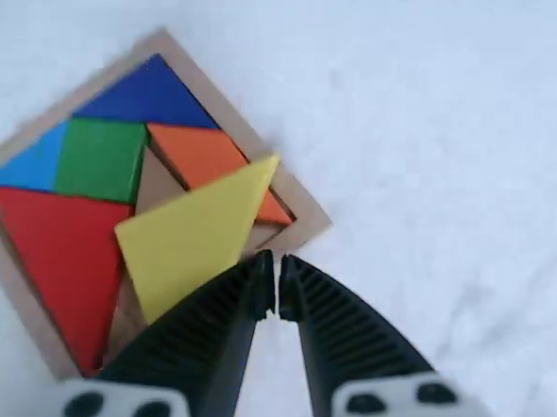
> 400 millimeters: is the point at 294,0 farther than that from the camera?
No
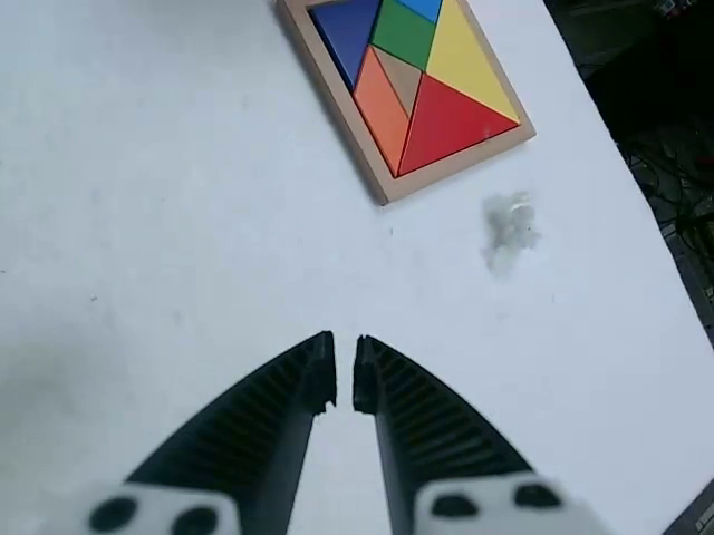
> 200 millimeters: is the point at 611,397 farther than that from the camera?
Yes
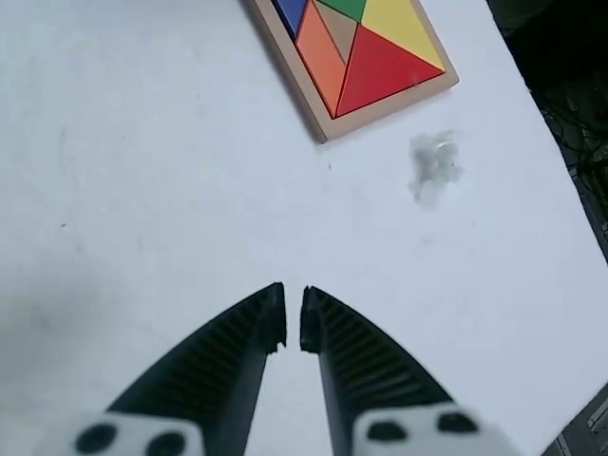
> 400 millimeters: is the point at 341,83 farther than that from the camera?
No
